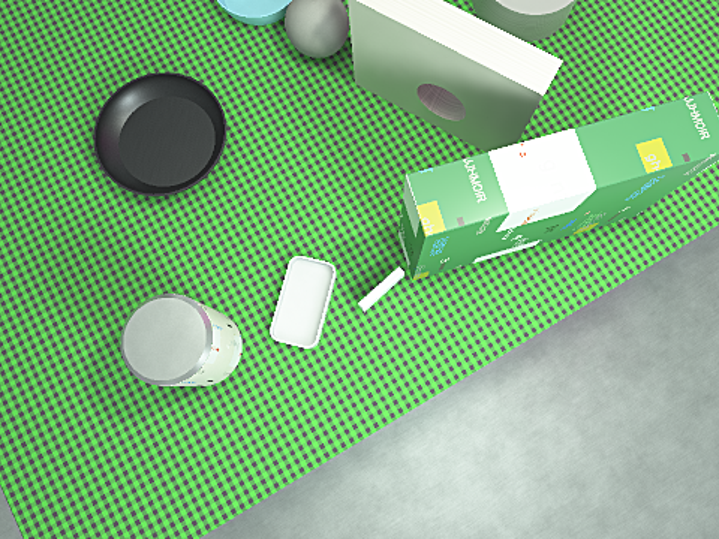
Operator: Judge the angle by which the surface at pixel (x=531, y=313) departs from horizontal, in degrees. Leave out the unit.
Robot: 0
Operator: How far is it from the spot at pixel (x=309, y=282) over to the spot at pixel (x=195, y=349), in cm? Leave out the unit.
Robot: 15.1
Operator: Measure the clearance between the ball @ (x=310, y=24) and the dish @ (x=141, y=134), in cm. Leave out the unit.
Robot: 9.6
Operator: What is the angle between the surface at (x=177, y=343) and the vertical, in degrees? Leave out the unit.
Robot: 90
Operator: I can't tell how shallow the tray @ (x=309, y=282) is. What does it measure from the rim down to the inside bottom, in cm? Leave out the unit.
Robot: 1.2
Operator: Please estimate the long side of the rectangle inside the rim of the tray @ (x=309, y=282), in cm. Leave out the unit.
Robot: 8.3
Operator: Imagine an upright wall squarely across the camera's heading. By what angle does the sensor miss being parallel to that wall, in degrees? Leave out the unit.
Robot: 78
